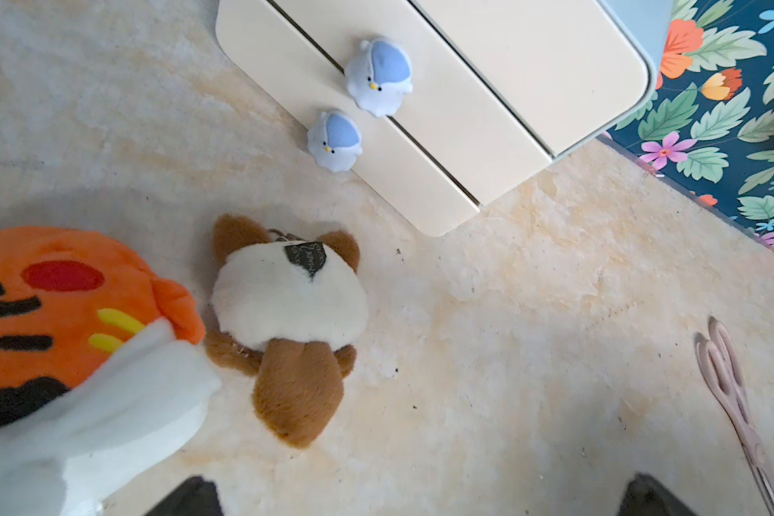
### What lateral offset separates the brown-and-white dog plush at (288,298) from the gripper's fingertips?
6.3 cm left

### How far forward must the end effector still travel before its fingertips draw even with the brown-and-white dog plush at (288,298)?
about 10.2 cm

